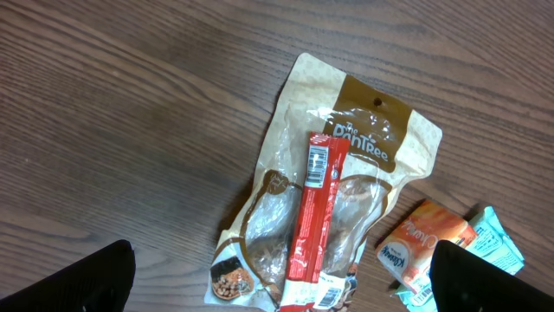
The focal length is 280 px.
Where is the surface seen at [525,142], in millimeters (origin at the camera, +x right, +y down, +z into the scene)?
(251, -14, 282)

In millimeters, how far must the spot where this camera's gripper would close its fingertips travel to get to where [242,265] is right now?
161

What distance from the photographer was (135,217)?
0.246 m

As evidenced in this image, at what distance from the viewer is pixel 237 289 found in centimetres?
24.4

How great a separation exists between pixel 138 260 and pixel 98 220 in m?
0.051

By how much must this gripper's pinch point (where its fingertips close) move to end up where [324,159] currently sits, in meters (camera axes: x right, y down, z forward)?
(0.037, -0.031, 0.126)

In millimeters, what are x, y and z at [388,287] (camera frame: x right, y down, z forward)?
(118, 140, 299)

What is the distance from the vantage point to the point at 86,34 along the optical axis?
0.211 meters

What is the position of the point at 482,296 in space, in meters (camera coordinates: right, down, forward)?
(0.048, 0.033, 0.065)

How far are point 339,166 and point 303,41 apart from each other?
10.8 cm

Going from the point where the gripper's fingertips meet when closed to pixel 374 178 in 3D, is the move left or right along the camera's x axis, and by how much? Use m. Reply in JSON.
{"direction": "right", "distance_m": 0.082}

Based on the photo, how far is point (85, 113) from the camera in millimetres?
223

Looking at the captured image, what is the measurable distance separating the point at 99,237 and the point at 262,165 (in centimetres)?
15.8

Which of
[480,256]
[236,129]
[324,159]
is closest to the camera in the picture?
[324,159]

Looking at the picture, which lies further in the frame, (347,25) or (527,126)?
(527,126)

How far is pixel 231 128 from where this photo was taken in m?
0.241

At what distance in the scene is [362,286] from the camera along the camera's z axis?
0.294 meters

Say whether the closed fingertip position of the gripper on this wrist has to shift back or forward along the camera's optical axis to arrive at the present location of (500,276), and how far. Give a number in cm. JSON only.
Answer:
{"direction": "back", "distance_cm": 2.5}

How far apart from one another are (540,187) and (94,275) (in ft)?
1.304

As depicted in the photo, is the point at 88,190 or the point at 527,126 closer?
the point at 88,190

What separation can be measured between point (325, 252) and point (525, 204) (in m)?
0.235

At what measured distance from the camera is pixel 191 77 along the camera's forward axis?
228 mm

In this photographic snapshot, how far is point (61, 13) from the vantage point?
206mm

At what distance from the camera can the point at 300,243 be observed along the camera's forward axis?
23.2 cm

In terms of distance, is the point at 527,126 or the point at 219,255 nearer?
the point at 219,255

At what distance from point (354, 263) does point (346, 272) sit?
0.045 ft

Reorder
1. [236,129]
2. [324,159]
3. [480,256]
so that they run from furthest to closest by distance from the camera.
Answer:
[480,256] > [236,129] > [324,159]
